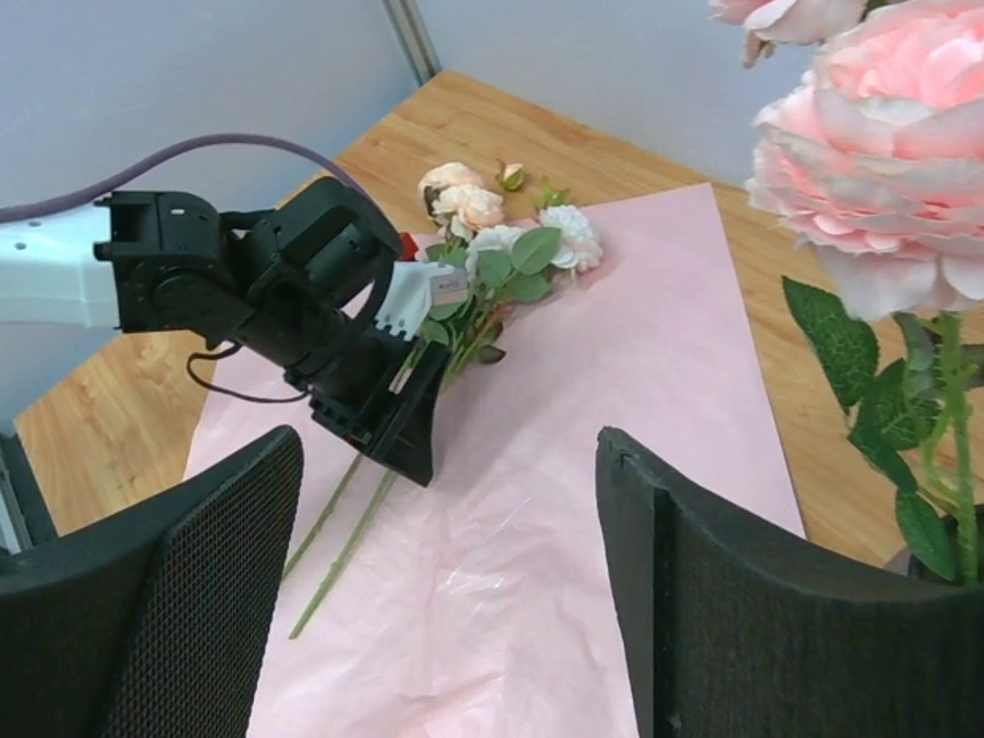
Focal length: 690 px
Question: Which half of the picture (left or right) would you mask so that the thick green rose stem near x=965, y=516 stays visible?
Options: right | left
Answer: left

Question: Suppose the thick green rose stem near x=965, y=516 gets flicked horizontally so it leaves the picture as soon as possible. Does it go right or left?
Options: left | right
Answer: right

